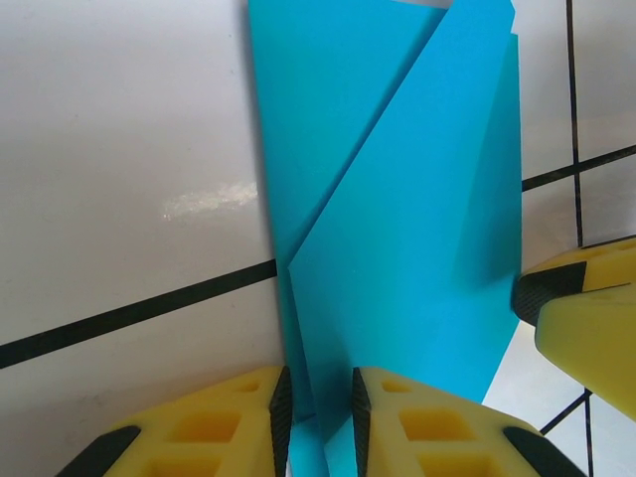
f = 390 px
Q1. Along the viewing direction, how far away is the worktop @ 119,149? Report lengths in cm. A rough figure will do. Leave out the unit.
A1. 7

Q2. please estimate depth for the paper plane @ 397,229
Report lengths in cm. A rough figure will do. Leave out the unit.
A2. 11

Q3. Which is closer to where the photo was taken from, the point at 205,437 or the point at 466,208?
A3. point at 205,437

Q4. Give an estimate of the distance between the worktop @ 119,149 and the point at 572,94. Report lengths in cm. A rough figure will do. Leave out the unit.
A4. 16

Q5. How far is the point at 572,94 from where the picture was taken? Report lengths in cm. A rough figure will do. Leave out the unit.
A5. 15

Q6. Can you tell how far the point at 227,415 is from the camera? Report lengths in cm. A rough figure will do. Leave out the unit.
A6. 7

